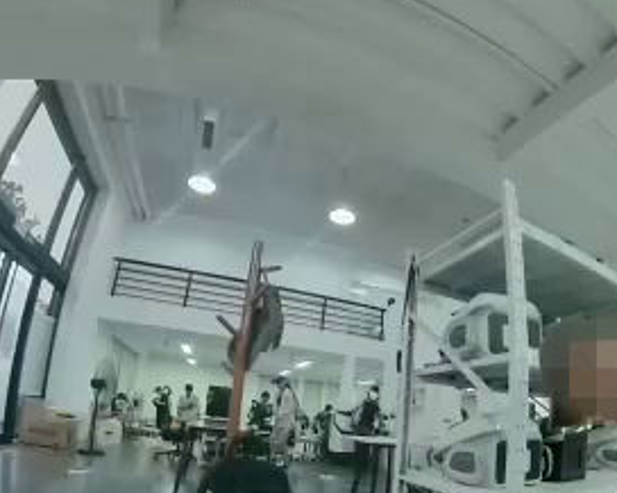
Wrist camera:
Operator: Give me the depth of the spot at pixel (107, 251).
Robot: 606.9 centimetres
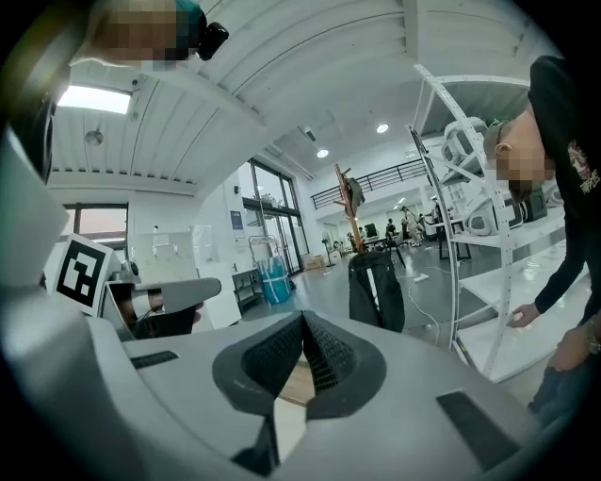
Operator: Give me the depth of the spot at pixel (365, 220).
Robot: 626.8 centimetres
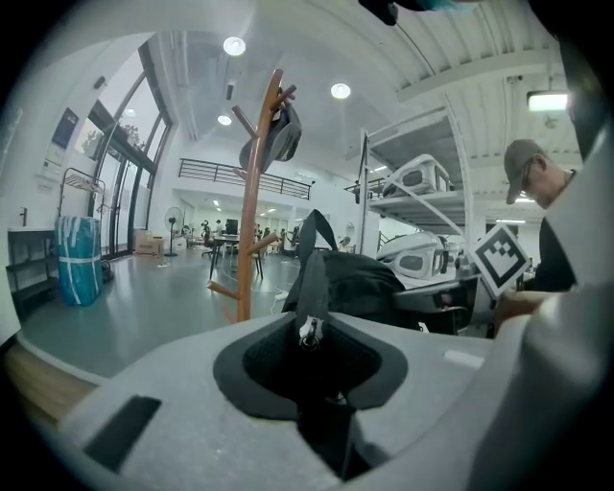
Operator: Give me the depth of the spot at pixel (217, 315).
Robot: 134.1 centimetres
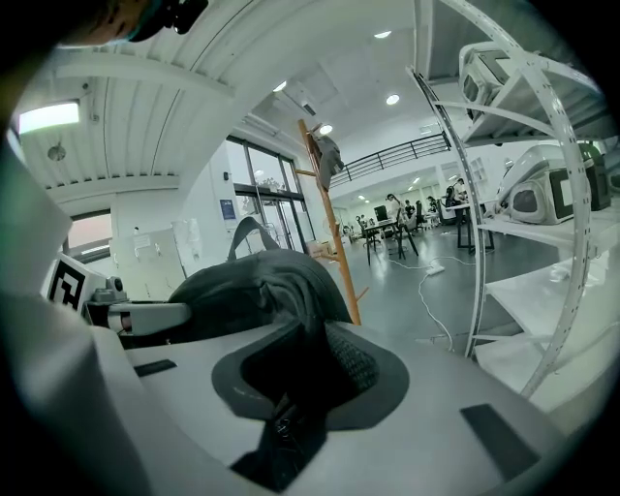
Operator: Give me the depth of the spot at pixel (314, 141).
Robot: 55.6 centimetres
